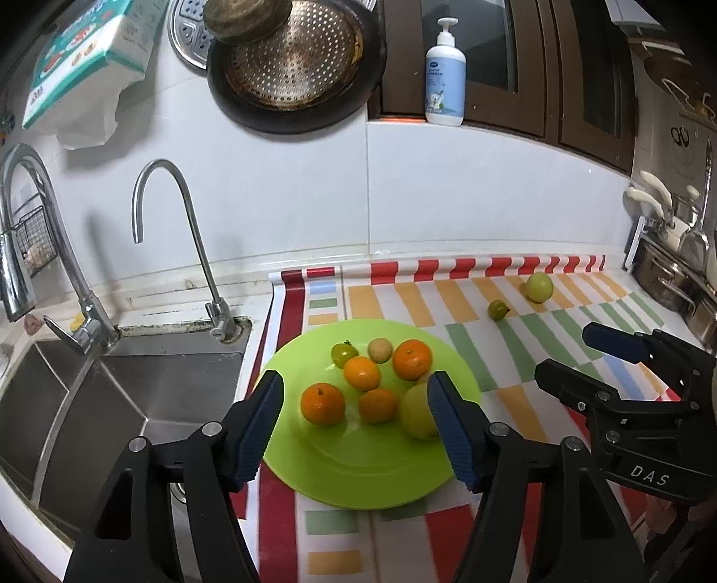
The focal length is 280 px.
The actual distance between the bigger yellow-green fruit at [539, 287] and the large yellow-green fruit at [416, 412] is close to thirty-one centimetres.
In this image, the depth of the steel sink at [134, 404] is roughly twenty-seven centimetres.
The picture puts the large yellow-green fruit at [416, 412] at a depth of twenty centimetres.
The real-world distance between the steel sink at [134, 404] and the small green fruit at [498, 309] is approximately fifty-two centimetres.
